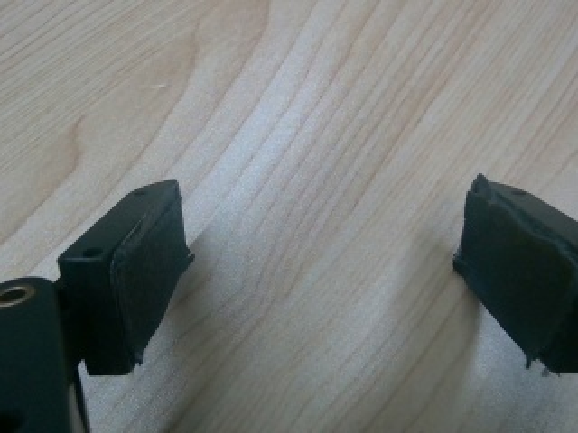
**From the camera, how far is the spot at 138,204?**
The depth is 8.2 cm.

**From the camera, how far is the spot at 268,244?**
The depth is 10.5 cm.

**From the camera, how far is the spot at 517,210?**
The depth is 7.0 cm.

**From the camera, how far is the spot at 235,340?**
The depth is 9.5 cm.

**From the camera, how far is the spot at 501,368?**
The depth is 9.0 cm.

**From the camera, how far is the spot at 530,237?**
The depth is 6.6 cm.

